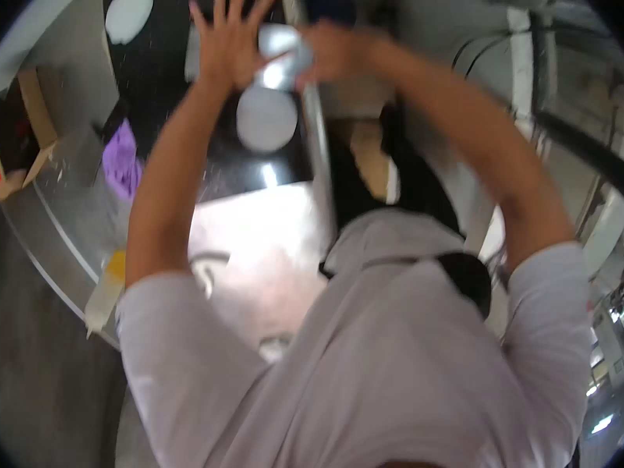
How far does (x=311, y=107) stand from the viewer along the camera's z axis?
36.4 centimetres

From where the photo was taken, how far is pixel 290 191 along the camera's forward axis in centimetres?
51.8

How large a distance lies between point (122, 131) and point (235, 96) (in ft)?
0.787

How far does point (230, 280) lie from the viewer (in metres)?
0.606

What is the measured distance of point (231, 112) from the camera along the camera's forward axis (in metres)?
0.335

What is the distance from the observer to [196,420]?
0.380 feet

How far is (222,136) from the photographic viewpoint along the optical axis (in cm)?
35.7

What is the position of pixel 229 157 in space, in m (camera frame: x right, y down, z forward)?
(-0.143, -0.134, 0.387)

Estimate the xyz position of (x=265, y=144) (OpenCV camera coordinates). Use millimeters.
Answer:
(-76, -147, 370)

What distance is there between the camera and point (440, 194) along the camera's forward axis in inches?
25.16

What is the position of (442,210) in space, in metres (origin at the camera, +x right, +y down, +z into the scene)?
(0.366, -0.070, 0.602)

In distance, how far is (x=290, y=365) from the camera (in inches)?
7.34

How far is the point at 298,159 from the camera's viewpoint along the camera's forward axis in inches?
16.29
